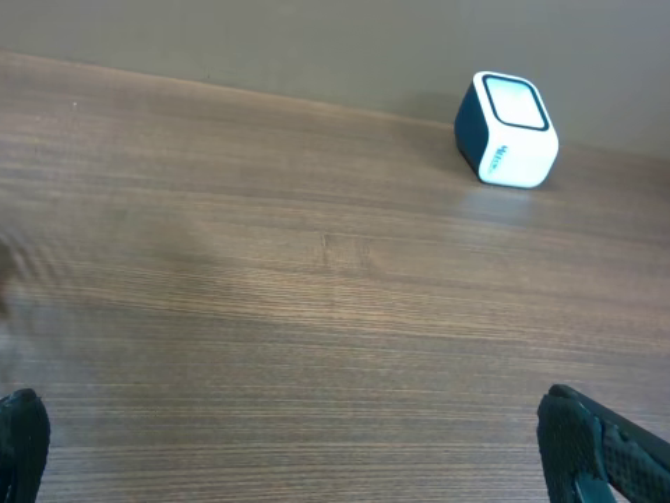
The estimated depth of point (367, 78) from the camera is 59.4 cm.
The camera is separated from point (282, 431) by 24.9 cm.
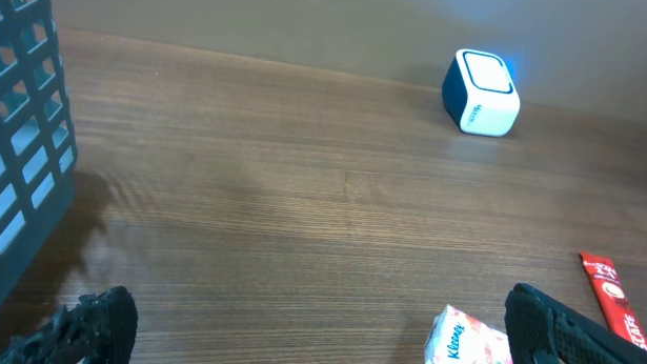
The estimated depth of point (482, 61) from the camera is 53.1 cm.
The camera is separated from point (34, 315) by 22.1 cm.
